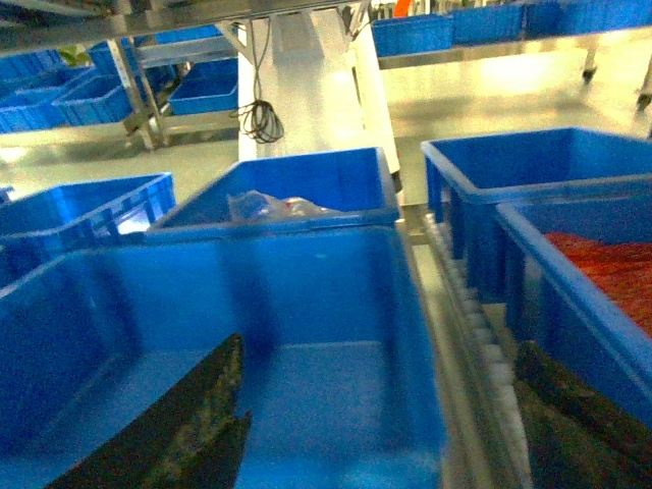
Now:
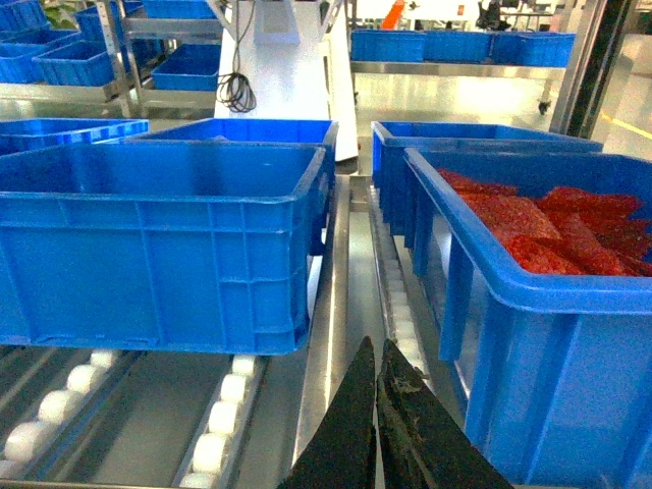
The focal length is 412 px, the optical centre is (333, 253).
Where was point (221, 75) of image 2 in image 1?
[243, 105]
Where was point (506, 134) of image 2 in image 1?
[590, 146]
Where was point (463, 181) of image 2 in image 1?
[582, 246]
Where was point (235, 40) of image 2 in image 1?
[253, 65]
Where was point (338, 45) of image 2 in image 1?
[365, 51]
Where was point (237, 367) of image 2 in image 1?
out of view
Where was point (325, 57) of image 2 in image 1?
[353, 68]
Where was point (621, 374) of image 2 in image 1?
out of view
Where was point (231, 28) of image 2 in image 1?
[247, 51]
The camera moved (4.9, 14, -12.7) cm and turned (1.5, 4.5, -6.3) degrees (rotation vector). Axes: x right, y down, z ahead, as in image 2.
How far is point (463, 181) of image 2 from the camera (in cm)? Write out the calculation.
Match in image 1: (582, 246)
Lens distortion: small
Without the rotation = (582, 246) rotated by (-1.5, -4.5, 6.3) degrees = (539, 281)
Shift in y = 281 - 181 = 100 px
Pixels from centre = 281 - 253 = 28 px
Depth = (focal length × move down - pixels from centre × move ahead) / shift = (412 × 14 - 28 × (-12.7)) / 100 = (5768 - (-355.6)) / 100 = 6123.6 / 100 = 61.2 cm
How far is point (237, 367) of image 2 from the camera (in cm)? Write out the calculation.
Match in image 1: out of view, so can't triangulate
Depth ≈ 40.8 cm
